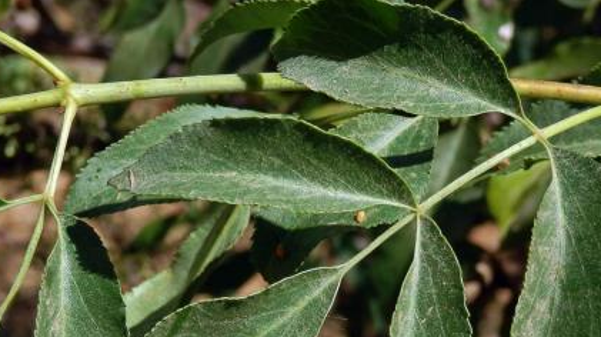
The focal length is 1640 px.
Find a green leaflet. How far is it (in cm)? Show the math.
Location: (264, 167)
Endpoints: (113, 179), (410, 190)
Size in pixels = sqrt((410 - 113)^2 + (190 - 179)^2) = 297 px
True size: about 5.6 cm
Depth = focal length * true size / size in pixels = 1640 * 5.6 / 297 = 30.9 cm
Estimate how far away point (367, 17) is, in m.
0.311
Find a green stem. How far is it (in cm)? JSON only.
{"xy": [497, 160], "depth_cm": 31.9}
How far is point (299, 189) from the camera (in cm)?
31.2
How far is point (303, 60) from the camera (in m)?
0.314
